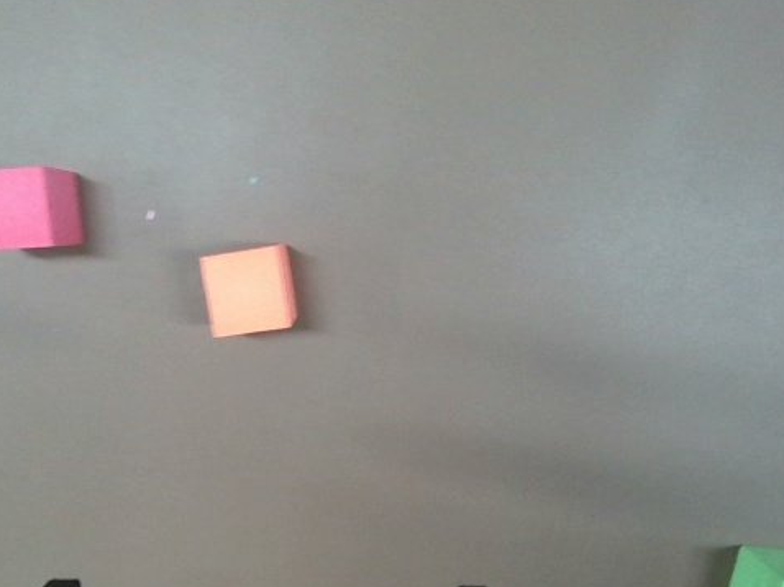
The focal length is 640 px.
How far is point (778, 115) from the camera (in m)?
0.492
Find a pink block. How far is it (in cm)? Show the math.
Pixel: (27, 207)
Edge pixels: (21, 167), (28, 249)
Size in the image = sqrt((28 - 21)^2 + (249 - 167)^2) = 82 px
Real size: about 6.1 cm
Distance = focal length * real size / size in the image = 640 * 6.1 / 82 = 47.6 cm
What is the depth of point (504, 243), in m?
0.525
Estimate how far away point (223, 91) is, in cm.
51.1
